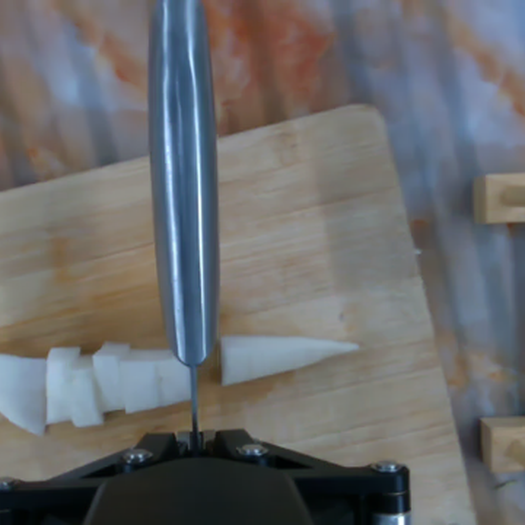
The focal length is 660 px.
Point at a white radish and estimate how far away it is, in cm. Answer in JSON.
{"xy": [12, 376], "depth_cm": 29.0}
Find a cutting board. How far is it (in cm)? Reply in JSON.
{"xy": [12, 271], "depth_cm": 29.6}
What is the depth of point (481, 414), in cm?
31.5
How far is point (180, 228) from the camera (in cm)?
16.7
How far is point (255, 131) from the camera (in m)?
0.289
